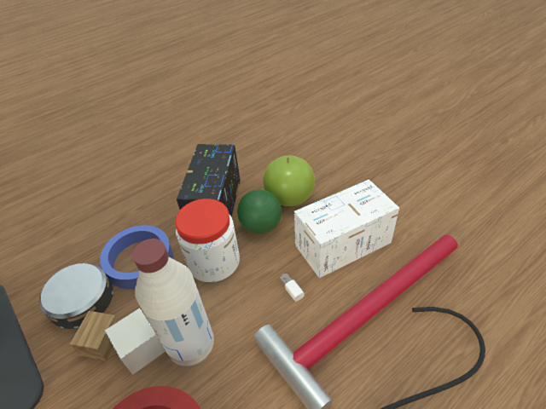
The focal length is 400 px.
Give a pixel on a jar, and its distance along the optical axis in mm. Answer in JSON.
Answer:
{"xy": [207, 239], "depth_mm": 493}

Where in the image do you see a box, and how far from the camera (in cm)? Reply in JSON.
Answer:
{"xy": [345, 227], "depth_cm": 51.5}

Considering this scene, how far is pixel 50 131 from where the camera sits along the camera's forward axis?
851mm

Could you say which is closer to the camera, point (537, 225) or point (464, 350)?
point (464, 350)

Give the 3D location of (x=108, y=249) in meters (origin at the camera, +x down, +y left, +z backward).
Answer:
(0.065, 0.237, -0.580)

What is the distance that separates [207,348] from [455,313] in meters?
0.306

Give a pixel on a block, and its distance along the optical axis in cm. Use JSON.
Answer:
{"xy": [135, 341], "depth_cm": 45.5}

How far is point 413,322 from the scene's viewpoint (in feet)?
1.632

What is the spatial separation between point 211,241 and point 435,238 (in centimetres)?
32.7

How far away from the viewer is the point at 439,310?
19.74 inches

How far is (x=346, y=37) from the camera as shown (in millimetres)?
1089

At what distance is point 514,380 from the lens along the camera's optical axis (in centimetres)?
44.2

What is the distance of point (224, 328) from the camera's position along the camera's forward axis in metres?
0.507

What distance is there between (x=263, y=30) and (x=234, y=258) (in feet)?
2.750

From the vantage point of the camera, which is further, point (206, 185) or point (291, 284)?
point (206, 185)

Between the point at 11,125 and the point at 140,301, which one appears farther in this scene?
the point at 11,125

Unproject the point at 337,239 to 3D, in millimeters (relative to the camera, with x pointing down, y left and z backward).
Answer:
(44, -82, -509)

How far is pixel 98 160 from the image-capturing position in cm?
76.9

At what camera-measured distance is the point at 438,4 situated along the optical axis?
1209 millimetres

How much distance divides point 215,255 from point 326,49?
0.737 metres
